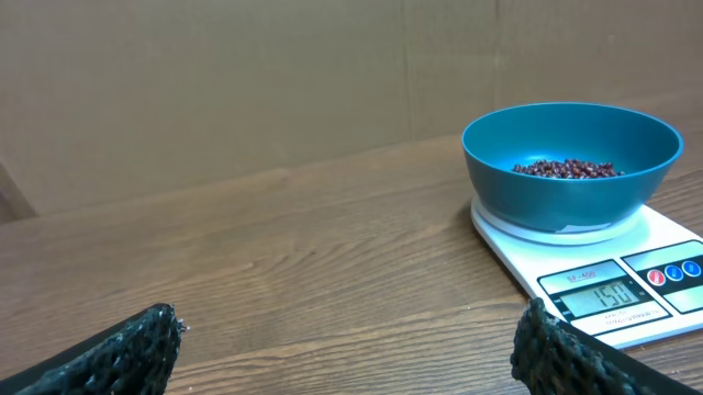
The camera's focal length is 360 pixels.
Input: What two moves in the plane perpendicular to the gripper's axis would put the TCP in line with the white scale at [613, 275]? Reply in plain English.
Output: The alignment correction needed for the white scale at [613, 275] in the gripper's frame is 20.4 centimetres to the right and 10.4 centimetres down.
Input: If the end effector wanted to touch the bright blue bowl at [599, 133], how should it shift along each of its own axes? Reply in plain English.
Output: Move the gripper 24.9 centimetres to the right, 2.6 centimetres down and 28.0 centimetres forward.
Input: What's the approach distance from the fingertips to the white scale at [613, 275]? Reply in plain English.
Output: Close to 15.1 centimetres.
